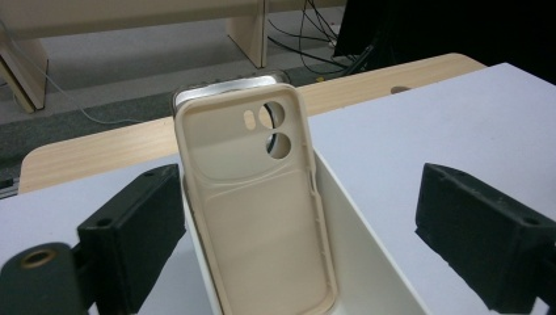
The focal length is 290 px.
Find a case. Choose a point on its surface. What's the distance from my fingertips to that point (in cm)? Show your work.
Where the fingertips would meet: pixel (302, 176), depth ≈ 11.4 cm
Case: pixel (245, 147), depth ≈ 18.4 cm
Forward = object depth − fingertip depth = 18.4 − 11.4 = 7.0 cm
Right of the fingertips ≈ -3.0 cm
Down from the fingertips ≈ -1.4 cm
Straight-line distance = √(forward² + right² + down²) = √(7.0² + (-3.0)² + (-1.4)²) = 7.7 cm
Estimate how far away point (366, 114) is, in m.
0.40
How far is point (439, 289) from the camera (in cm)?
23.8
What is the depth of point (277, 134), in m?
0.20
